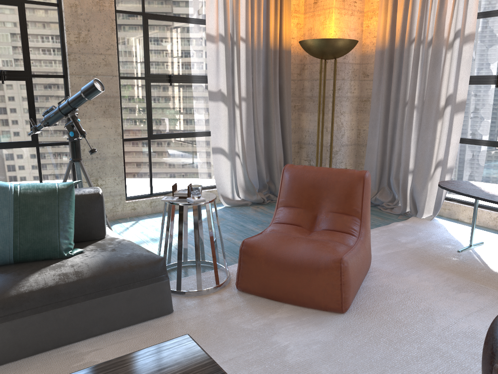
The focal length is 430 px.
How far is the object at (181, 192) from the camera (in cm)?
290.2
